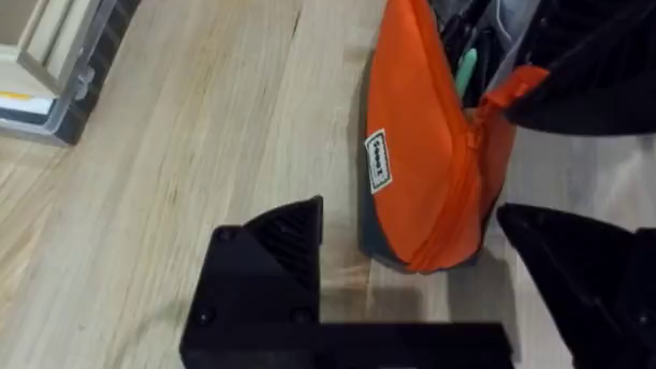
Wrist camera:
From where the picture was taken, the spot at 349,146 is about 30.0 cm away.
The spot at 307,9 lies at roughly 34.3 cm from the camera.
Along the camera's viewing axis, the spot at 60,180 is 28.3 cm out.
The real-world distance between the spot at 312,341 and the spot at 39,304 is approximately 24.0 cm.
